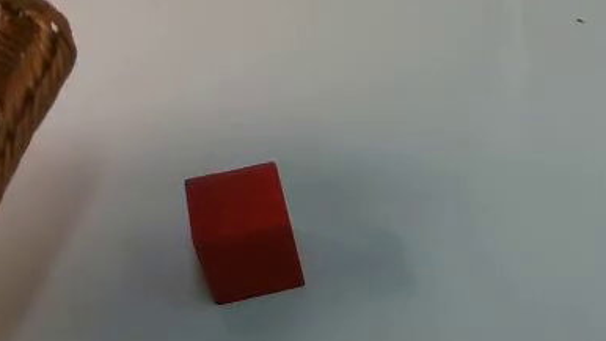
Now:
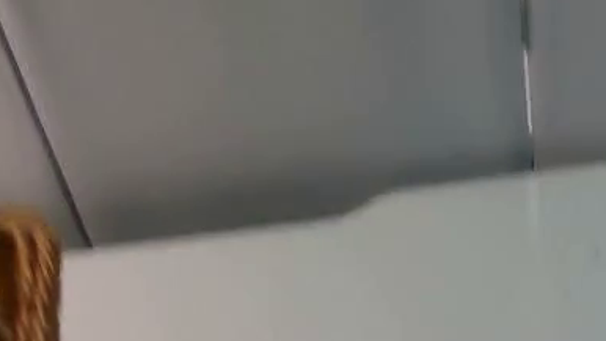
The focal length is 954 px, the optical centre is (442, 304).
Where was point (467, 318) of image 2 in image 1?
[434, 83]
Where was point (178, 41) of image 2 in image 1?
out of view
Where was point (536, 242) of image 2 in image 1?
[514, 9]
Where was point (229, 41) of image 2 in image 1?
out of view
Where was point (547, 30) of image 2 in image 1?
out of view
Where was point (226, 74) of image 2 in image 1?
out of view
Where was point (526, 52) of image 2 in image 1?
out of view
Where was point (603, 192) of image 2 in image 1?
out of view
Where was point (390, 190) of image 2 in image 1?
out of view
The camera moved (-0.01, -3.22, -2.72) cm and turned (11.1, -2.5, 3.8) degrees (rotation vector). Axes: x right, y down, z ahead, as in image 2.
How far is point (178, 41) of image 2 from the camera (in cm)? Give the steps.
Match in image 1: out of view, so can't triangulate
Depth by eye ≈ 77.5 cm
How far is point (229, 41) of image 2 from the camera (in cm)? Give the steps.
Match in image 1: out of view, so can't triangulate
Depth by eye ≈ 77.8 cm
